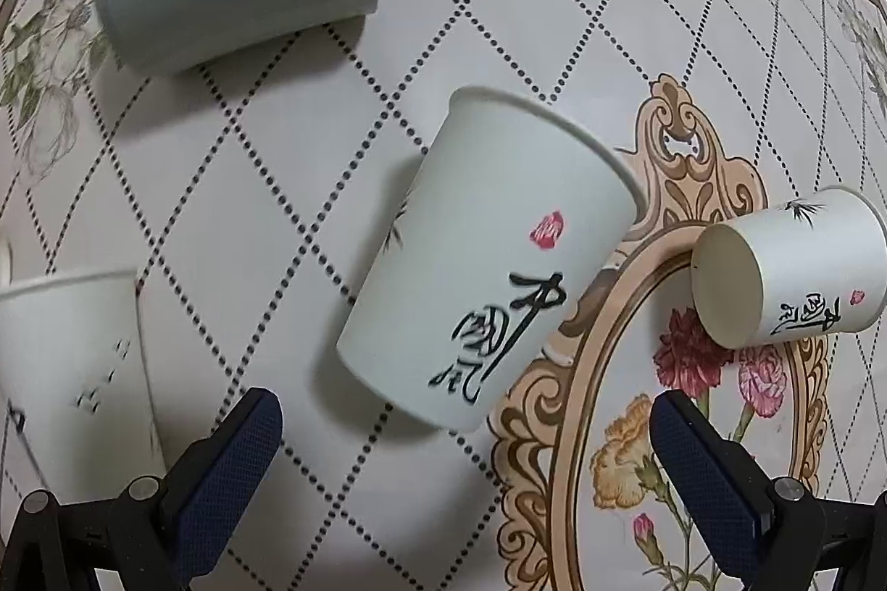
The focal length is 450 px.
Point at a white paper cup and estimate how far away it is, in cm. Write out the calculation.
Pixel: (518, 206)
Opposite edges: (397, 406), (567, 120)
Size in pixels = √((567 − 397)² + (406 − 120)²) = 333 px
Real size ≈ 8.8 cm
Depth = focal length × real size / size in pixels = 450 × 8.8 / 333 = 11.9 cm
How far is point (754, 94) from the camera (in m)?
0.212
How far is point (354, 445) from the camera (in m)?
0.161
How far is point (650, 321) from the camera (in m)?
0.185
